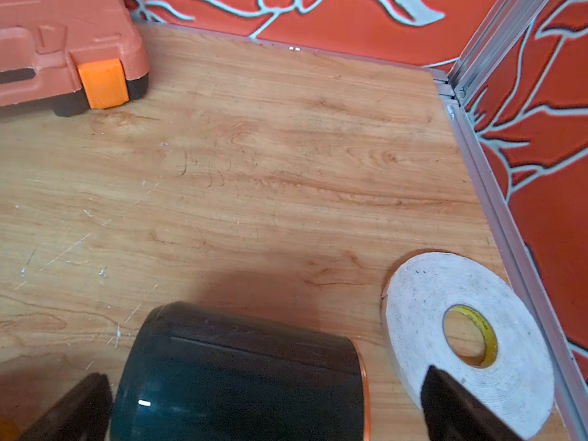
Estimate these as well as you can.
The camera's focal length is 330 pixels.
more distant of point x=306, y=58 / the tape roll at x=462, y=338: Point x=306, y=58.
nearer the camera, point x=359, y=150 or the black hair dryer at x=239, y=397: The black hair dryer at x=239, y=397.
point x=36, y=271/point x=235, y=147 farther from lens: Point x=235, y=147.
